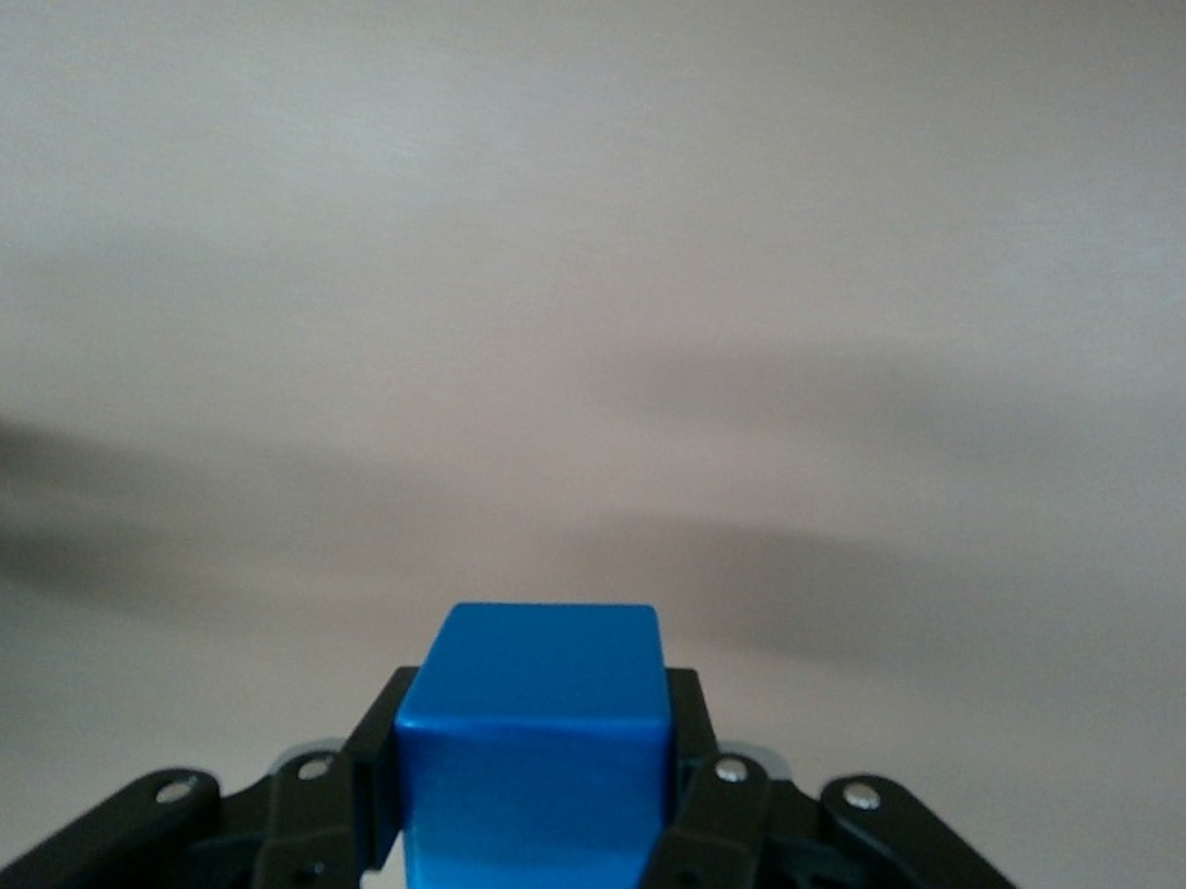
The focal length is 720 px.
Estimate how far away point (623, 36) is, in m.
0.269
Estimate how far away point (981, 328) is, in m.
0.286
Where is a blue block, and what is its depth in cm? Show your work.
Pixel: (532, 721)
Endpoints: (399, 746), (669, 746)
Apparent size = 669 − 399 = 270 px
Real size ≈ 4.8 cm
Depth = focal length × real size ÷ apparent size = 720 × 4.8 ÷ 270 = 12.8 cm
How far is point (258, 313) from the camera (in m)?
0.309
